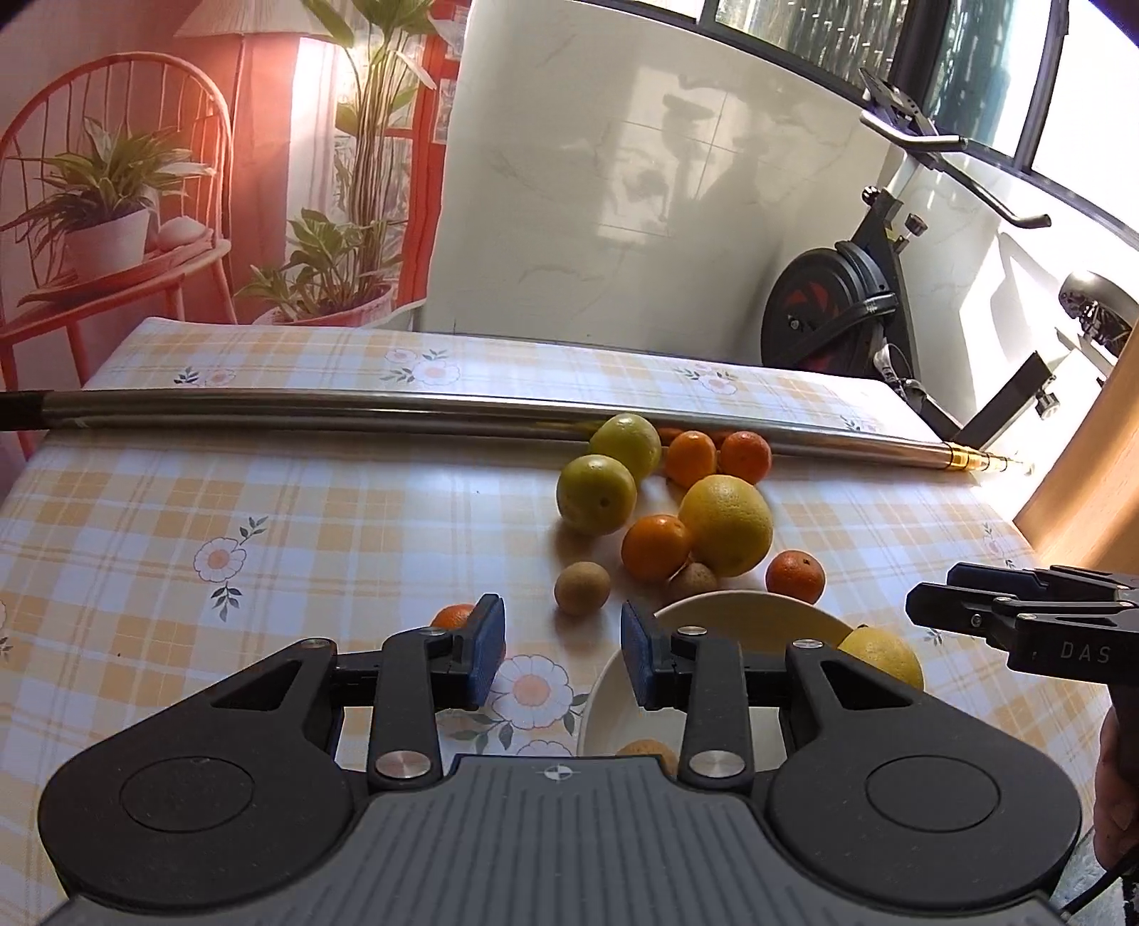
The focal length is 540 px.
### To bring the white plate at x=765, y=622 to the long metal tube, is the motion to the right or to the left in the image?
Left.

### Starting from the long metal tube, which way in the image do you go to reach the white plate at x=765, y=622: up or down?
Down.

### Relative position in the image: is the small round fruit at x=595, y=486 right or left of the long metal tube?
Right.

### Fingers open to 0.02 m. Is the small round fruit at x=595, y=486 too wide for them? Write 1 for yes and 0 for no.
1

